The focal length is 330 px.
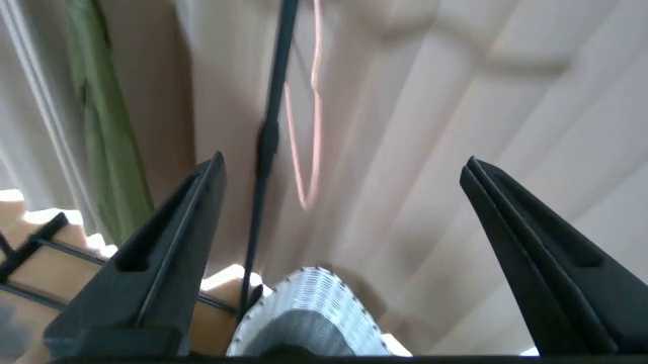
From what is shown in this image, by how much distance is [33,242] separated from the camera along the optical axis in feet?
3.478

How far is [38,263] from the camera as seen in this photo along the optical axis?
1.025m

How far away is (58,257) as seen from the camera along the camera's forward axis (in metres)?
1.049

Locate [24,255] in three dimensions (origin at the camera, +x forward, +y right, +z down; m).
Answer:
(1.029, -0.947, 0.229)

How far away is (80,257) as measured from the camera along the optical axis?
1.064 m

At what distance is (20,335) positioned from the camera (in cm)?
89.6

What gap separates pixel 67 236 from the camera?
1.096 m

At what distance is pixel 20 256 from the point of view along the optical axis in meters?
1.023

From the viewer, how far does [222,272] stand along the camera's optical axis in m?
1.140

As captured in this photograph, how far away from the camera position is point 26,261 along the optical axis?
3.350 feet
